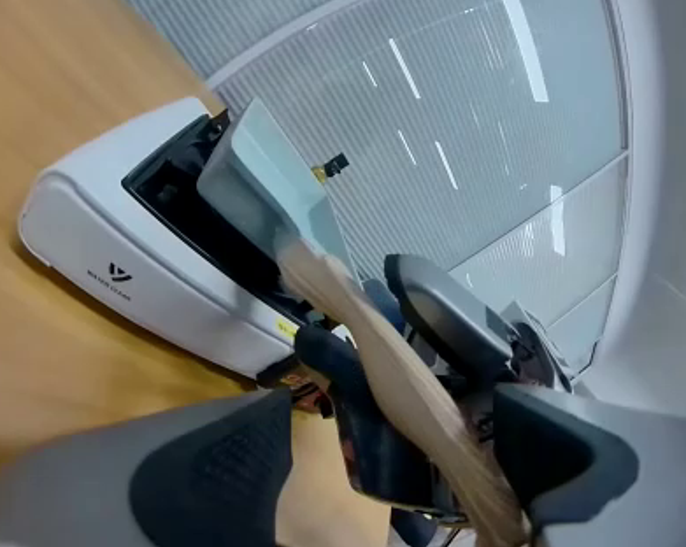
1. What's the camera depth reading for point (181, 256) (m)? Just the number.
0.154
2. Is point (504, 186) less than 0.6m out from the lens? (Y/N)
N
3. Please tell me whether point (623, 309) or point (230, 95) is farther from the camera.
point (623, 309)
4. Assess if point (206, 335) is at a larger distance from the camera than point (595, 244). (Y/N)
N
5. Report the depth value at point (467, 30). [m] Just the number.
0.604
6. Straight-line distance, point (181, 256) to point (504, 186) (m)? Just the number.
1.131
